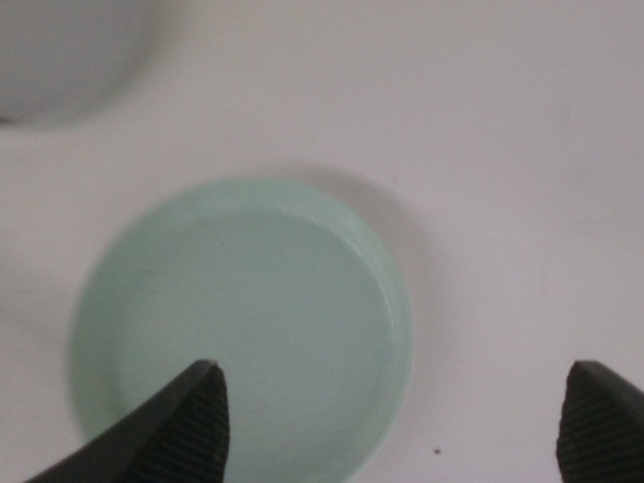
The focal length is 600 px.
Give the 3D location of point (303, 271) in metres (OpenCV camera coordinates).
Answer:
(-0.010, 0.017, 0.350)

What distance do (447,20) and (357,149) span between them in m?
0.11

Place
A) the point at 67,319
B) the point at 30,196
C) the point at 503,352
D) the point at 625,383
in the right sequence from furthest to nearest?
the point at 30,196 → the point at 67,319 → the point at 503,352 → the point at 625,383

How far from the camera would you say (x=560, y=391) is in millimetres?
310

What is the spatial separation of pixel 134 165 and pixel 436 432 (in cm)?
24.9

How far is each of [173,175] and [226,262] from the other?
0.07 meters

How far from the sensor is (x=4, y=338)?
0.38 meters

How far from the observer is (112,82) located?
1.383 ft

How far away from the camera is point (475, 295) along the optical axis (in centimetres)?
33.3

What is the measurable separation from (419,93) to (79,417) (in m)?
0.27

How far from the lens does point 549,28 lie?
378 mm

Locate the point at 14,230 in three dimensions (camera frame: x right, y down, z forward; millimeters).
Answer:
(-196, -7, 399)

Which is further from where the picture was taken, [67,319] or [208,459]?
[67,319]

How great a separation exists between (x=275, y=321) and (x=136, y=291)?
0.09 meters

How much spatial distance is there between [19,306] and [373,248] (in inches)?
8.61

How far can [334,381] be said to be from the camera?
0.33 meters

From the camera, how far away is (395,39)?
0.40 m

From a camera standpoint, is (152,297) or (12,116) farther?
(12,116)

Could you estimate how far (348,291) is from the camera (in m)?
0.34

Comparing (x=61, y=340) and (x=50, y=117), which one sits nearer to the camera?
(x=61, y=340)

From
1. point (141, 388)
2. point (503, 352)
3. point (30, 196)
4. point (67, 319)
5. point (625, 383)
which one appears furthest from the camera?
point (30, 196)

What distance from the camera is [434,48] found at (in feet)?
1.28

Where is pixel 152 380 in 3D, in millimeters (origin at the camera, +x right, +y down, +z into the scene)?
(-95, 78, 346)
